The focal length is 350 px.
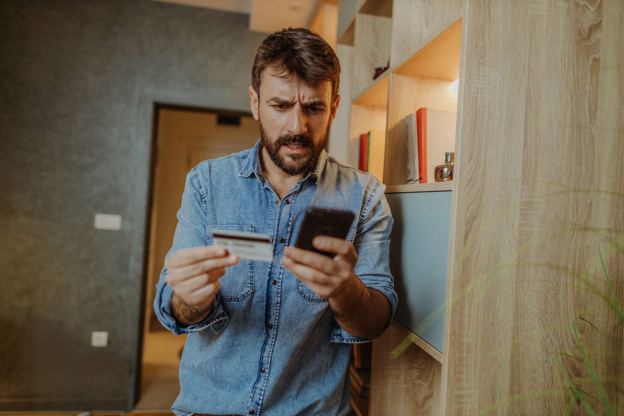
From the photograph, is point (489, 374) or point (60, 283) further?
point (60, 283)

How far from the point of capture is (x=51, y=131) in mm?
2289

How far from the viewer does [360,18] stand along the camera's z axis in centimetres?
172

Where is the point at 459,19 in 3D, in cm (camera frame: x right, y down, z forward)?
(34, -44, 81)

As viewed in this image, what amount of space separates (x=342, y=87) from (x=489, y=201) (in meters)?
1.49

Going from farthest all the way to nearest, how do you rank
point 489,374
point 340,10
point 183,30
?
1. point 183,30
2. point 340,10
3. point 489,374

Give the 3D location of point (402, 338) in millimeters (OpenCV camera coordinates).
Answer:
(291, 420, 1117)

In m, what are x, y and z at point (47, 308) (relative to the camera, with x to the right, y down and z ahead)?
(-1.75, 0.66, 2.30)

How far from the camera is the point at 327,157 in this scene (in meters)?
1.11

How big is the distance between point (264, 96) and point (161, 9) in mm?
1978

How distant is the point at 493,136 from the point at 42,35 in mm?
2790

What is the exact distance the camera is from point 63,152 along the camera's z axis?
7.57 feet

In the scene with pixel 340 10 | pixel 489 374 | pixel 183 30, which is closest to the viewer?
pixel 489 374

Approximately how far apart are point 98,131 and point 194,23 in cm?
99

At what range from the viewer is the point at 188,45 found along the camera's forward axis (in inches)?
95.0

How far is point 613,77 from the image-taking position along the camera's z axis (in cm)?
79

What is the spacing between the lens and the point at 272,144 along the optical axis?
3.18ft

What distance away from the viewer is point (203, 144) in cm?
405

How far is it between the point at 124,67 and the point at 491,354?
2.62 metres

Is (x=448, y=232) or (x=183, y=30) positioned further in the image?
(x=183, y=30)

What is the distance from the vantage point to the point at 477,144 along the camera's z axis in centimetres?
76

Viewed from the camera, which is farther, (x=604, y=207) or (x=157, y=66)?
(x=157, y=66)

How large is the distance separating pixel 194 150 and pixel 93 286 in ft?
6.81
